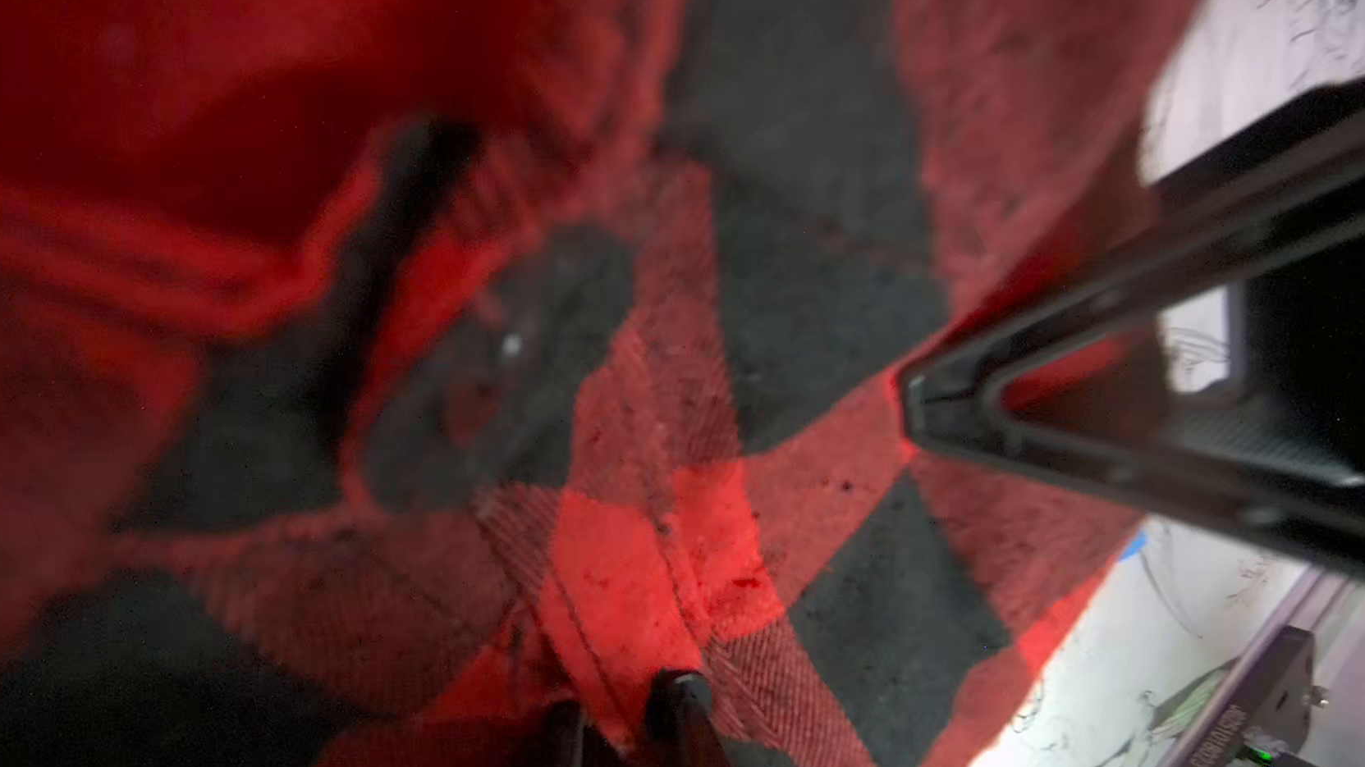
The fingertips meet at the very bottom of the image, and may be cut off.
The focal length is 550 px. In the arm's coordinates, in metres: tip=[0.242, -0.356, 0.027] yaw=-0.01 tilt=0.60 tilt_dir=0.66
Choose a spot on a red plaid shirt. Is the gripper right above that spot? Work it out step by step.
Red plaid shirt: at (638, 552)
Spot straight below the gripper: (625, 714)
Error right in the picture ≈ 0.003 m
Error up in the picture ≈ 0.028 m
Picture right, in the arm's axes = (cos(yaw), sin(yaw)) = (cos(-0.01), sin(-0.01)) = (1.000, -0.010)
Picture up, in the arm's axes = (-sin(yaw), cos(yaw)) = (0.010, 1.000)
Move = error right × picture right + error up × picture up = 0.003 × (1.000, -0.010) + 0.028 × (0.010, 1.000) = (0.003, 0.028) m
Goal = tip + move = (0.242, -0.356) + (0.003, 0.028) = (0.245, -0.328) m
Length of the move = √(0.003² + 0.028²) = 0.028 m
Lined up (within 0.02 m)? 0.028 ≥ 0.02, so no
